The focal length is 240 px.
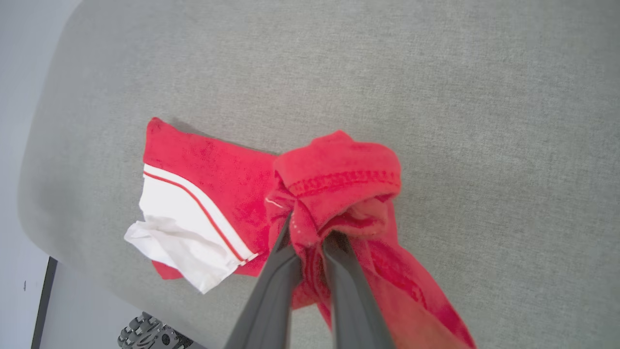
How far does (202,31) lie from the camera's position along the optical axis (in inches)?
11.96

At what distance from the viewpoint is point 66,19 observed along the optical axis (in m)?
0.46

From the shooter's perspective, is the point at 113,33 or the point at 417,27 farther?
the point at 113,33

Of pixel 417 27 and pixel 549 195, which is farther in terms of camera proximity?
pixel 417 27

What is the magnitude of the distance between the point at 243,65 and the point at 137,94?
16.7cm

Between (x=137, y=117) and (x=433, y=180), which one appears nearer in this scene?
(x=433, y=180)

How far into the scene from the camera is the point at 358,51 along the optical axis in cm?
23.4

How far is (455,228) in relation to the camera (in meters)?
0.19

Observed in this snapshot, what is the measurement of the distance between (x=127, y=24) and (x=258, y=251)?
1.373 ft

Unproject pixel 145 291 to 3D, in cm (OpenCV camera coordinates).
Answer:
(-20.0, 14.4, 29.0)

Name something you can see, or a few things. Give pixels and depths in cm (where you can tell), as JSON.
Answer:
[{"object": "white sleeve", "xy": [184, 238], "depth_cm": 23.0}, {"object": "treaded wheel", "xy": [149, 334]}, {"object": "red cloth", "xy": [339, 180], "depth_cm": 8.5}]

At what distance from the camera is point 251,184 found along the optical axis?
0.758ft

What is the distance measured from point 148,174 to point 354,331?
27.8 centimetres

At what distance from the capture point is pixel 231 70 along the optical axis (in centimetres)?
27.6

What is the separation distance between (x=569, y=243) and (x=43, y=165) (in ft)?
2.21

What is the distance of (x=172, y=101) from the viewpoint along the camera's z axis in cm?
29.7

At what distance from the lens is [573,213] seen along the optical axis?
0.554 ft

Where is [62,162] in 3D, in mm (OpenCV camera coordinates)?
(-386, -19, 362)
